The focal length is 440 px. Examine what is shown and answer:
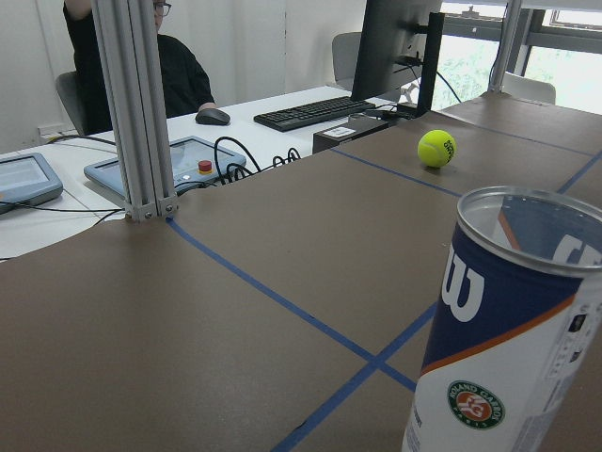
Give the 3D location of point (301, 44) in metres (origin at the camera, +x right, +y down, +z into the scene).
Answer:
(0.002, -1.018, 2.429)

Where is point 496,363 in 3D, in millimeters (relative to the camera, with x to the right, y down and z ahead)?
(92, 64, 206)

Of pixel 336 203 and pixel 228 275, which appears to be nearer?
pixel 228 275

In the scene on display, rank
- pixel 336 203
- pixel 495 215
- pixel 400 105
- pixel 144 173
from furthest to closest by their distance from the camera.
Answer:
pixel 400 105 → pixel 336 203 → pixel 144 173 → pixel 495 215

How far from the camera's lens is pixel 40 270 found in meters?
0.503

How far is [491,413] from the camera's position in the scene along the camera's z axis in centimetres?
22.0

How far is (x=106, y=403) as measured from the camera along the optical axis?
35.3 centimetres

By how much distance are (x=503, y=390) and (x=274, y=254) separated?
1.196ft

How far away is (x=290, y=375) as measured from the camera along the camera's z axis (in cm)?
38.7

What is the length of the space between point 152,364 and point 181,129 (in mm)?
999

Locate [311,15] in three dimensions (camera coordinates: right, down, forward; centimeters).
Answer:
(5.9, -117.0, 240.7)

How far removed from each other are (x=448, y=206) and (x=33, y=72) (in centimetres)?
221.9

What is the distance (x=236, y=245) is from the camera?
1.849ft

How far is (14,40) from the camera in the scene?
201.8 centimetres

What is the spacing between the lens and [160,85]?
0.548m

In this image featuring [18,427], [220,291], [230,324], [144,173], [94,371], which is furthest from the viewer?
[144,173]

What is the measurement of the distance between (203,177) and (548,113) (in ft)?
3.080

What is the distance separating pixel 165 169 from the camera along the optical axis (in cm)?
59.6

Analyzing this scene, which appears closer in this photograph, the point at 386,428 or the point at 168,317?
the point at 386,428

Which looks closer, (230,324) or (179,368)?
(179,368)

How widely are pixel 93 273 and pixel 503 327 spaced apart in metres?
0.449

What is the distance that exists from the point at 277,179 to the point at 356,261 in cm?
26.1

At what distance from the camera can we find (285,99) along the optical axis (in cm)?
164.0
